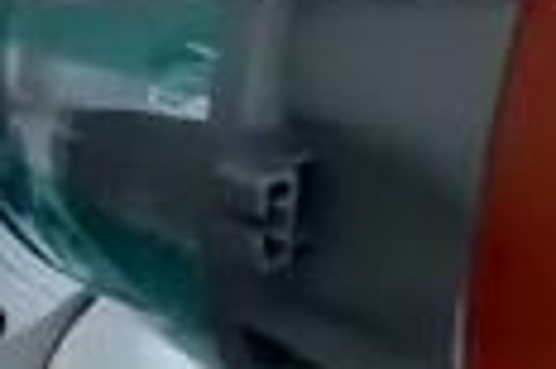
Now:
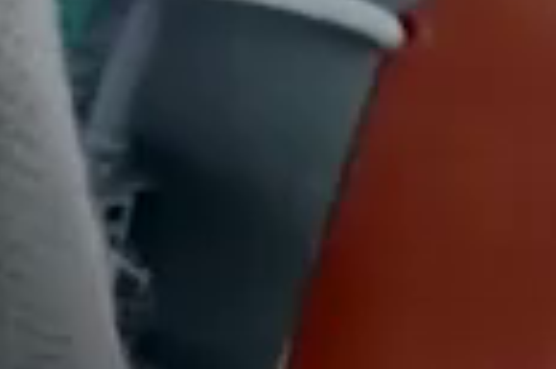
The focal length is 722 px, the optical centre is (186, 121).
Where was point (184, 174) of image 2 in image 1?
[344, 142]
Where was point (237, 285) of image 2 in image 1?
[409, 243]
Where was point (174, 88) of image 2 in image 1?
[322, 62]
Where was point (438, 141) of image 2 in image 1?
out of view
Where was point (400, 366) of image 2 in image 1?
out of view
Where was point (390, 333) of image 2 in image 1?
out of view
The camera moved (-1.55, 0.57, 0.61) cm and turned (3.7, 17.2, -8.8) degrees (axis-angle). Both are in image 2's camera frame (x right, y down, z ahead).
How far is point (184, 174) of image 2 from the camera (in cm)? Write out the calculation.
Same point in image 1: (344, 142)
Lens distortion: small
With the camera's turn undone = (344, 142) rotated by (-3.7, -17.2, 8.8) degrees = (117, 195)
Parallax in x = 117 - 184 = -67 px
Pixels from centre = 117 - 186 = -69 px
Depth = (focal length * move right - pixels from centre * move ahead) / parallax = (722 * (-1.55) - (-69) * 0.61) / (-67) = (-1119.1 - (-42.09)) / (-67) = -1077.01 / (-67) = 16.1 cm
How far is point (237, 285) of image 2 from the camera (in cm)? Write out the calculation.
Same point in image 1: (409, 243)
Lens distortion: too large to triangulate
Depth: about 16.2 cm
